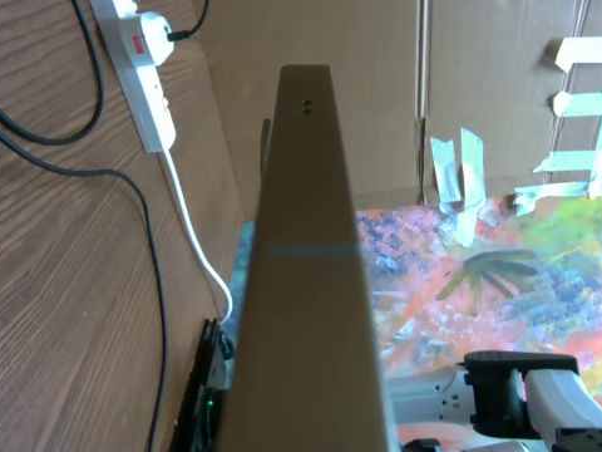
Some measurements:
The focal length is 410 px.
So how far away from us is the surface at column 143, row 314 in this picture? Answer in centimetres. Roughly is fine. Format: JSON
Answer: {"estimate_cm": 45}
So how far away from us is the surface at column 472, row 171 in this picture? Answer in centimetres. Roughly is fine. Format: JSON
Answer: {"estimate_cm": 98}
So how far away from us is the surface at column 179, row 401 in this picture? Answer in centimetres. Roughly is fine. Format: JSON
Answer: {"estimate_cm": 52}
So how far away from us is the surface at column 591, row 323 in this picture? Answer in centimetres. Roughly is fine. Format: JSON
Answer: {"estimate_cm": 127}
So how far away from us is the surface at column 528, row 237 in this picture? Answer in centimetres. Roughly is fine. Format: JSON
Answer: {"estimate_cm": 109}
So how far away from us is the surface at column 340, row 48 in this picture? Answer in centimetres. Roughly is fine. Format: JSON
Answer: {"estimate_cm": 83}
